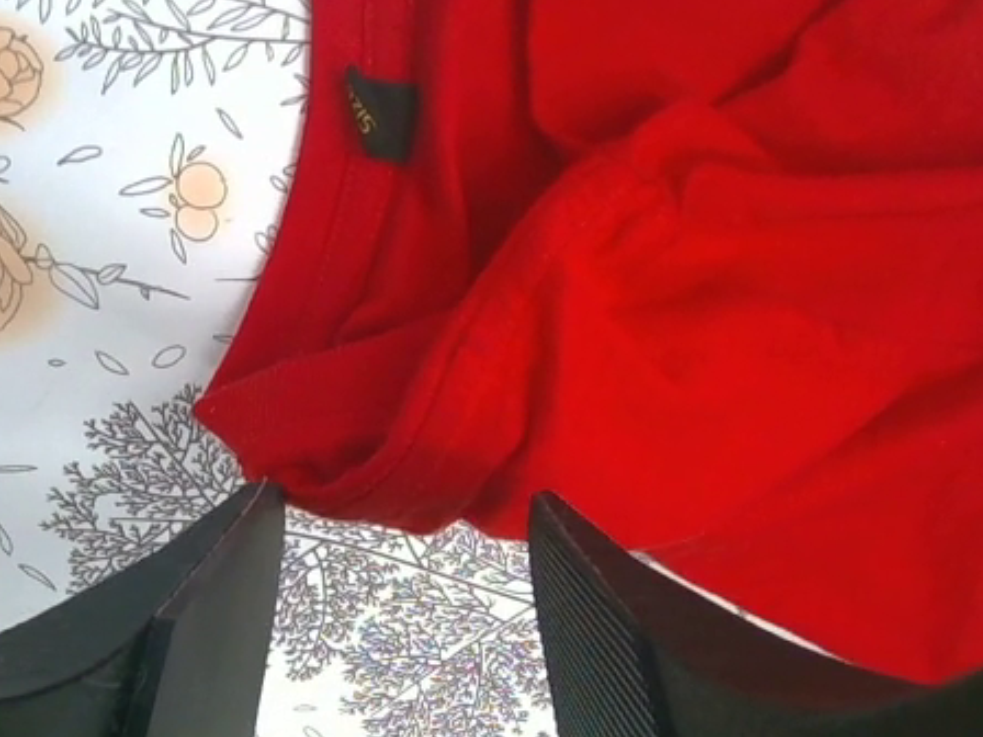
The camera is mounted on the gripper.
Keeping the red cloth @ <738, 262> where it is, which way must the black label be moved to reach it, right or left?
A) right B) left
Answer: A
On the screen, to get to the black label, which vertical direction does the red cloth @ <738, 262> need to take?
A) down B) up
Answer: B
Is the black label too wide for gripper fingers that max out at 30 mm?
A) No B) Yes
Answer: A
